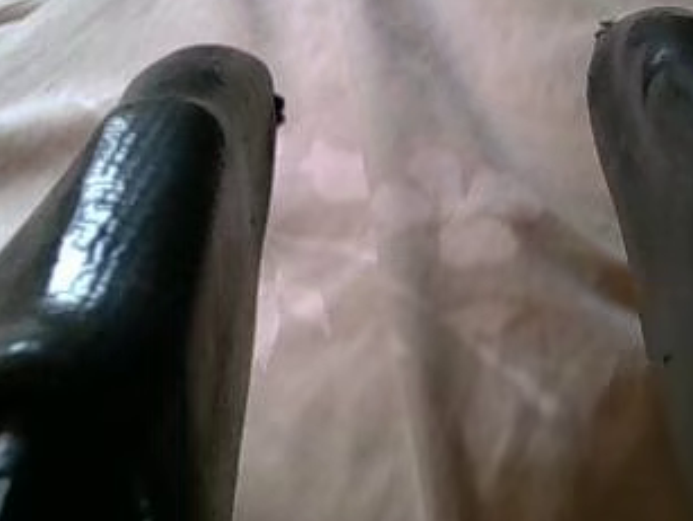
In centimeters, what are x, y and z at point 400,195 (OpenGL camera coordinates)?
(1.4, 1.7, -24.1)

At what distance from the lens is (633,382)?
21.4 cm

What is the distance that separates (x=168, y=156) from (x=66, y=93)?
1.028 feet

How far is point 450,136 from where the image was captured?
0.264 meters

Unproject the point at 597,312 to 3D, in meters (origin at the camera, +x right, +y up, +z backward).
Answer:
(0.062, -0.013, -0.224)

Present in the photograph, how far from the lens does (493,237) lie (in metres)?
0.234

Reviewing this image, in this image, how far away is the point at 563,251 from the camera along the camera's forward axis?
9.20 inches

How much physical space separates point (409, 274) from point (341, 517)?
6.0 centimetres

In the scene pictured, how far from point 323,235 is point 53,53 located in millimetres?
188

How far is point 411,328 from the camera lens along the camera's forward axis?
22.3 cm

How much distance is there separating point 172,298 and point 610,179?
5.7cm

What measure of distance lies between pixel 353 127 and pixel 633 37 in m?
0.207

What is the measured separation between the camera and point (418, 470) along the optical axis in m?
0.212

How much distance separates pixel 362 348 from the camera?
0.780 ft

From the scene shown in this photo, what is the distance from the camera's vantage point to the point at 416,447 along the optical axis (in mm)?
212

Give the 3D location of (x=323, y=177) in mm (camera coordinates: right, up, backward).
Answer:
(-7, 26, -281)

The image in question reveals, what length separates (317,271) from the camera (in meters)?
0.258

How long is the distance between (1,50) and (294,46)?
152 millimetres
